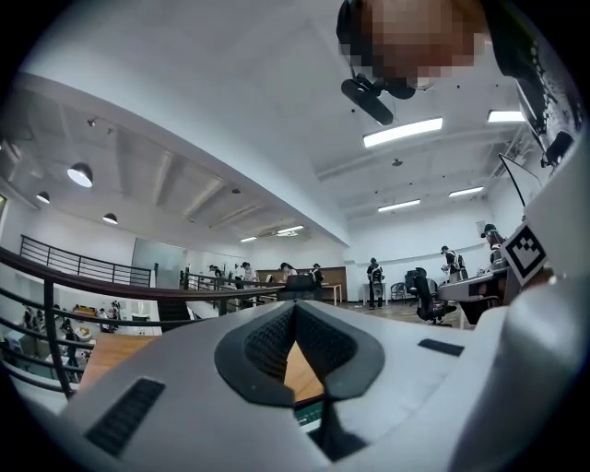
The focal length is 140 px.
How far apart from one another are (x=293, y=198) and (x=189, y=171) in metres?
3.500

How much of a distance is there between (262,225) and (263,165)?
4.878 metres

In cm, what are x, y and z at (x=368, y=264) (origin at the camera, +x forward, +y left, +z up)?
(481.0, -281.1, -110.5)

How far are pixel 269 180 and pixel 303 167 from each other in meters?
1.393

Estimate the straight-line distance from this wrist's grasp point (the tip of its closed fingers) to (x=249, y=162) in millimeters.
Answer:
1722

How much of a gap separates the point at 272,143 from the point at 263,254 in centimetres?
568.2

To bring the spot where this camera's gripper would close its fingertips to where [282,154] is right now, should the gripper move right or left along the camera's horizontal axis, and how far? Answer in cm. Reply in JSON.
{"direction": "left", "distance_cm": 19.2}

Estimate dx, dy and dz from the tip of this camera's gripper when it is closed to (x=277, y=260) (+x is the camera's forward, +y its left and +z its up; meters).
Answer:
(6.459, 0.752, -1.177)

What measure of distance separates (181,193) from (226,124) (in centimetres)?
447.5

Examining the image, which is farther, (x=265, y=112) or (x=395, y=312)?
(x=395, y=312)

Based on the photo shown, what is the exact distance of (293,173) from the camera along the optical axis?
7.740 feet

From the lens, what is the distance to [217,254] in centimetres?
545.0

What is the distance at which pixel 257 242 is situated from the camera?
7.471m

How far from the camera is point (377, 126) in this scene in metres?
2.044

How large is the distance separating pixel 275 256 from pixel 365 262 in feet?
13.211

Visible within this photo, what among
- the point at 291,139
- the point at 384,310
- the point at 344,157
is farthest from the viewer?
the point at 384,310

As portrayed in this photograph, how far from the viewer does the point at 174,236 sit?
4723mm

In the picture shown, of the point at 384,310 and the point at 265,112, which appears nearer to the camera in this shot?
the point at 265,112

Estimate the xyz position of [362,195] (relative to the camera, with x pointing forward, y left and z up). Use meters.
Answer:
(4.160, -2.247, 1.266)

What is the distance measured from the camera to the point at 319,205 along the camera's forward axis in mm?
3099

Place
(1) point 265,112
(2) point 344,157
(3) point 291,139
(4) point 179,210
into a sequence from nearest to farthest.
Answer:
(1) point 265,112
(3) point 291,139
(2) point 344,157
(4) point 179,210

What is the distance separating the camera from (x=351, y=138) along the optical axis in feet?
7.834

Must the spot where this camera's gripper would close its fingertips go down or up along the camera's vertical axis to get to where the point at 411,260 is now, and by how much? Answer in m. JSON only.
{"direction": "down", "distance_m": 0.837}

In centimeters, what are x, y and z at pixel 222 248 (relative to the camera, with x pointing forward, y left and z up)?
(569.4, 309.7, -59.8)

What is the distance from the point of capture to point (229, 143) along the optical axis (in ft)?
4.152

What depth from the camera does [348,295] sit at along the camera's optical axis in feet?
16.145

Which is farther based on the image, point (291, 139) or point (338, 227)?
point (338, 227)
